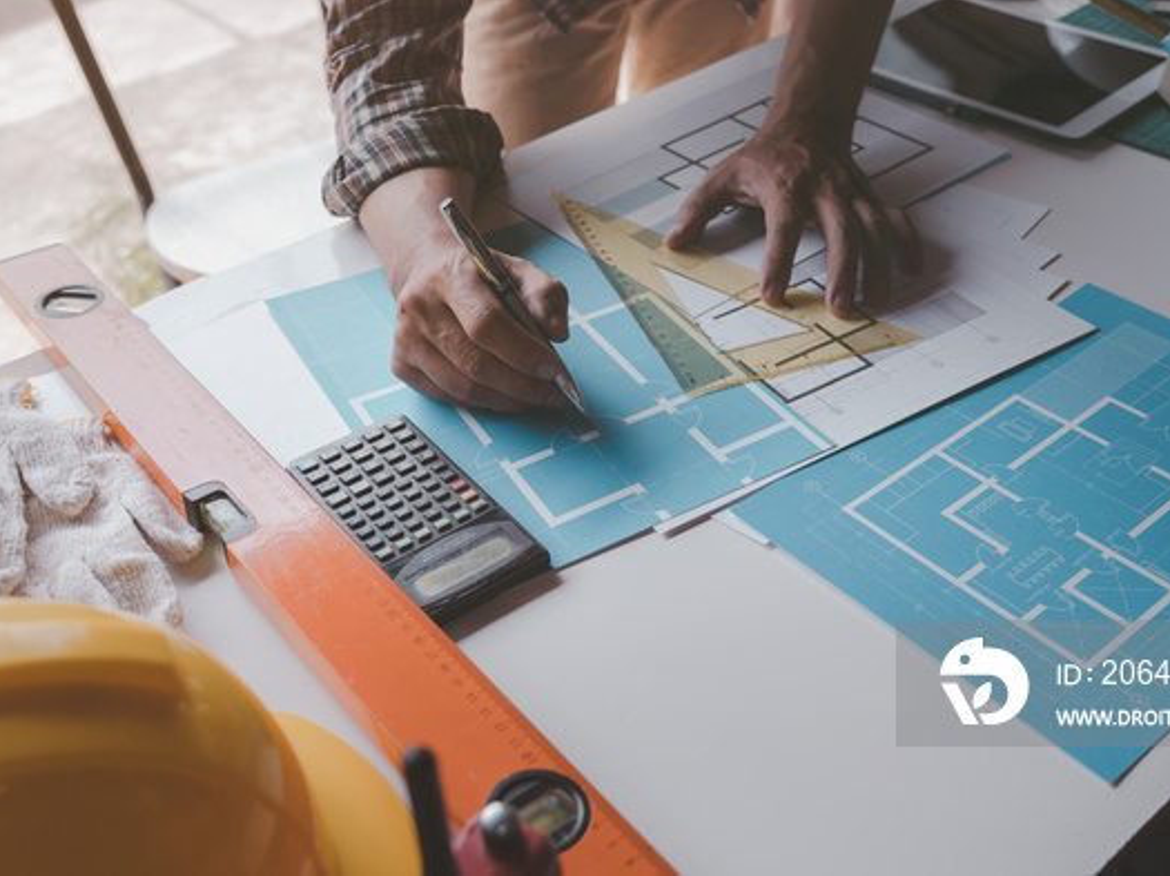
distance the blue blueprint at pixel column 558, row 446 and point column 605, row 462
Measure in inches. Number only. Answer: 1.2
From where this photo was taken, how far away is the blue blueprint at pixel column 558, row 446, in inches? Number only. Answer: 31.6
Depth check: which is nearer the camera, point column 778, row 154 or the black pen at pixel column 504, row 288? Answer: black pen at pixel column 504, row 288
Could you estimate how far the black calculator is from the camera, in inches? Number only. Answer: 29.3
I'd like to know the distance between point column 778, row 154 and the black calculator at pixel column 420, row 518. Measure in inches. Number only. Answer: 16.1
Is point column 605, row 462 in excess of 20 inches from the lens? Return a boolean. Answer: true
From where this photo was taken, how far away is point column 870, row 295, in inches? Number only. Answer: 35.2
